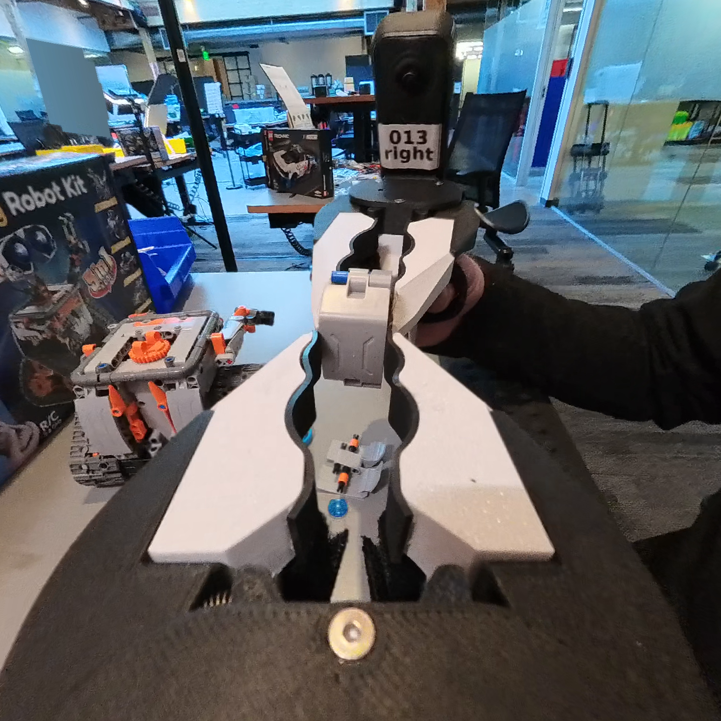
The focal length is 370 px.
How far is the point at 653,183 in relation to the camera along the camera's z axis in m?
3.25

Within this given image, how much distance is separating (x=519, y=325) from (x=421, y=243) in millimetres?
172

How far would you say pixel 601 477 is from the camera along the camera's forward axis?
4.040 feet

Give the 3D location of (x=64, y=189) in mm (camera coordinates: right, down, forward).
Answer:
(-301, -173, 383)

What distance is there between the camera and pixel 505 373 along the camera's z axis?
0.37 meters

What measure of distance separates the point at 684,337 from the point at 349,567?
0.33 metres

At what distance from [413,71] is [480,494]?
0.23 meters

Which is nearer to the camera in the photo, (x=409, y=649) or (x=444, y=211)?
(x=409, y=649)

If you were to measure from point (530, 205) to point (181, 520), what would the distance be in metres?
4.72

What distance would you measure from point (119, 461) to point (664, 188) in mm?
4190

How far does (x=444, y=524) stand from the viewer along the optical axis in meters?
0.07

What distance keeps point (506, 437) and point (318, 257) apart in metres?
0.14

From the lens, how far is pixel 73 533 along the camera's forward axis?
283 millimetres

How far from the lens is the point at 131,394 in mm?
279

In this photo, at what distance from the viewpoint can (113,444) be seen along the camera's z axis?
0.28 m

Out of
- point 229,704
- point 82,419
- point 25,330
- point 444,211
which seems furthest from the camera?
point 25,330

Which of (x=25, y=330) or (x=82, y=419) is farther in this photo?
(x=25, y=330)

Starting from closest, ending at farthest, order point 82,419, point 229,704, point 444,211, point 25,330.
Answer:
point 229,704, point 444,211, point 82,419, point 25,330

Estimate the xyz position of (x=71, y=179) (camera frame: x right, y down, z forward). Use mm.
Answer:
(-301, -187, 393)

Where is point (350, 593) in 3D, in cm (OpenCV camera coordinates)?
(-0.7, 15.4, 24.1)

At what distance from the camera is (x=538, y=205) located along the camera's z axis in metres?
4.08

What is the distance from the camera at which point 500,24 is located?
5.14 meters
